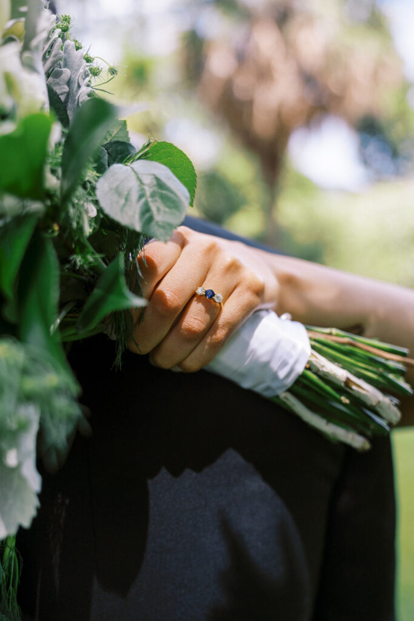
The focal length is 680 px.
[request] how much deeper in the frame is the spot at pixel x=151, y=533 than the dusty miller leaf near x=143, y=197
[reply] Along the optical axis, the spot at pixel x=151, y=533 is offset behind the dusty miller leaf near x=143, y=197 by 4.7 inches.
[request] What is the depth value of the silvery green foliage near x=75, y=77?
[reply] Measured from the camera, the silvery green foliage near x=75, y=77 is 15.7 inches away.
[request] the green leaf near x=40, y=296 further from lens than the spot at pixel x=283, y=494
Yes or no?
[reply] No
